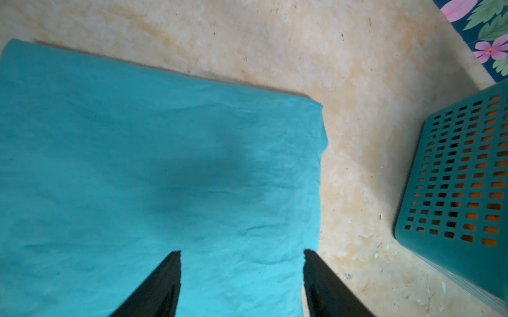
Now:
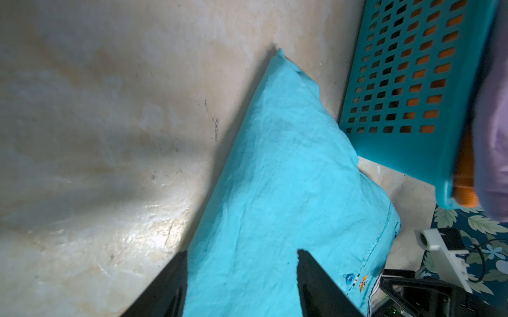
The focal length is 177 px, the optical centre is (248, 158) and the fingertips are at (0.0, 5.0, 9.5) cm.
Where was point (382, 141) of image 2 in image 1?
[443, 245]
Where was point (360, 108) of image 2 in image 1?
[419, 210]
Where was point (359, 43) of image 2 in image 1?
[416, 159]
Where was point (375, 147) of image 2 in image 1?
[436, 248]
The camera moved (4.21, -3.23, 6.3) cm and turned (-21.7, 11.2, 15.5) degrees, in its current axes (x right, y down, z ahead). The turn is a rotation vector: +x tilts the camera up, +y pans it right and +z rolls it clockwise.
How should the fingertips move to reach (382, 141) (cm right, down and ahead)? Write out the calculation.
Same point in image 1: (443, 245)
Lens distortion: small, but non-square pixels can throw off triangulation
Depth by eye ≈ 16.6 cm
Right of the camera = (x - centre x) * depth / focal length = (382 - 248) * 16.6 / 177 = 12.6 cm
Down from the camera = (y - centre y) * depth / focal length = (141 - 158) * 16.6 / 177 = -1.6 cm
Offset = (right, down, depth) - fingertips = (12.6, -1.6, 16.6) - (0.0, 5.0, 9.5) = (12.6, -6.6, 7.1) cm
Between the fingers? no
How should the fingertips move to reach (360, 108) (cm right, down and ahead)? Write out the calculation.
Same point in image 1: (419, 210)
Lens distortion: small
Corrected for the turn = (419, 210) rotated by (21.7, -11.2, -15.5) degrees = (361, 103)
Shift in y = 103 - 108 = -5 px, too small to triangulate
Depth by eye ≈ 18.9 cm
Right of the camera ≈ 12.0 cm
Down from the camera ≈ -5.0 cm
Offset = (right, down, depth) - fingertips = (12.0, -5.0, 18.9) - (0.0, 5.0, 9.5) = (12.0, -10.0, 9.4) cm
Between the fingers? no
